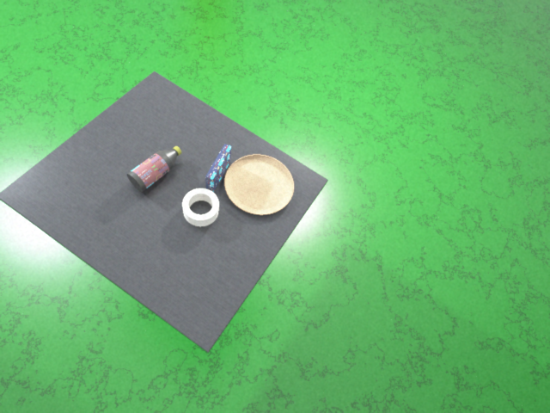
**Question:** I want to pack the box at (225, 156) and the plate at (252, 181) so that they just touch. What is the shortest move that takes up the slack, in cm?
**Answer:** 1.0cm

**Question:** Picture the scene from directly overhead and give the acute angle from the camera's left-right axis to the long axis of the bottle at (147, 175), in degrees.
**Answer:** 50 deg

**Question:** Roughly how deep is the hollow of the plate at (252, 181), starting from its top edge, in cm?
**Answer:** 1.3cm

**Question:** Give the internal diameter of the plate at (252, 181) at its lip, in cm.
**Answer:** 23.0cm

